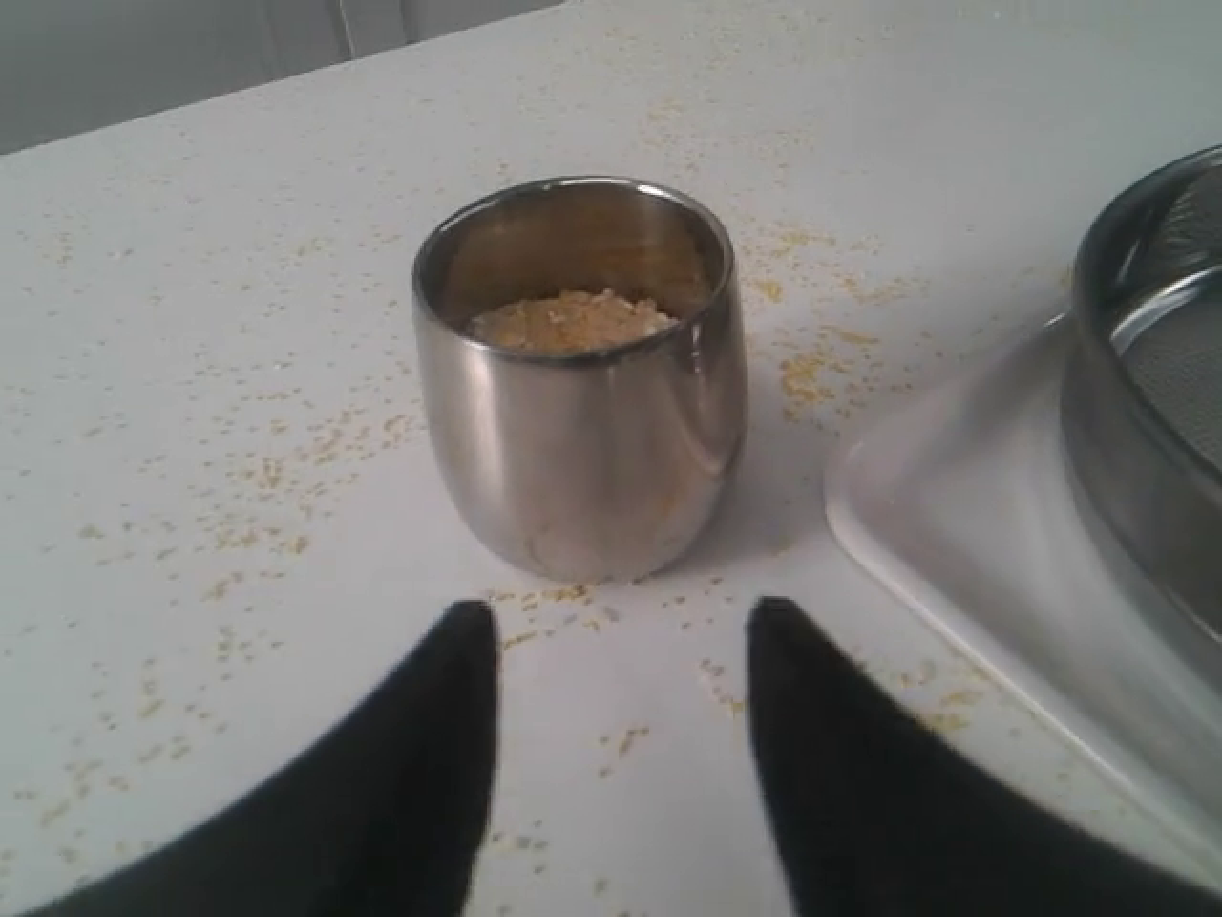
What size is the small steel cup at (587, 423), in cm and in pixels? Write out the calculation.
Actual size ≈ 9.3 cm
Edge pixels: (564, 178), (602, 579)
Size in pixels = √((602 − 564)² + (579 − 178)²) = 403 px
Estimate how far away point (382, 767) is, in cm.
7.8
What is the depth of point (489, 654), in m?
0.111
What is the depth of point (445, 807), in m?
0.091
